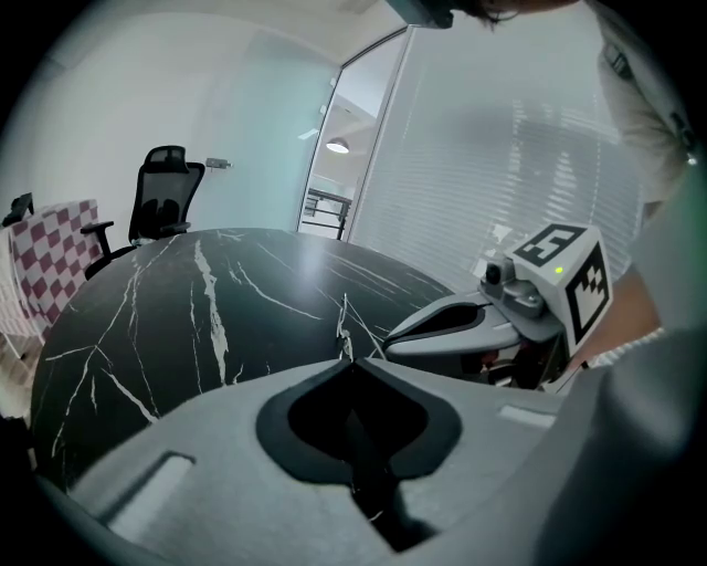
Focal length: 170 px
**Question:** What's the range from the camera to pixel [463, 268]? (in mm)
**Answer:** Approx. 511 mm

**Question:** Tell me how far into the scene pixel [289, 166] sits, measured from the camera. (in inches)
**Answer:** Approx. 52.3 in

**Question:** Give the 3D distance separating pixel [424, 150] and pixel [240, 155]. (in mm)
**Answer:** Approx. 1418 mm

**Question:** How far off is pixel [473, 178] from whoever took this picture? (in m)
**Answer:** Approx. 0.450 m

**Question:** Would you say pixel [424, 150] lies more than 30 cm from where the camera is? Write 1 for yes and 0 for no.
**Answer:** 1

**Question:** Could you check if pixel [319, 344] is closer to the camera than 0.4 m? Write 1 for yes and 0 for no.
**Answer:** 1

